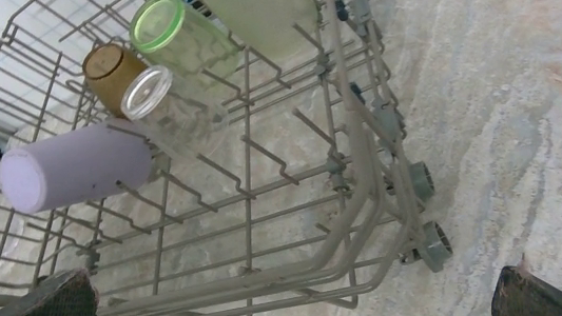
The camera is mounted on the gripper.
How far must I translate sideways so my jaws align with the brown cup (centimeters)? Left by 19.1 centimeters
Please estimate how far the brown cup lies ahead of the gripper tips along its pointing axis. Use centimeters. Roughly 35.4 centimeters
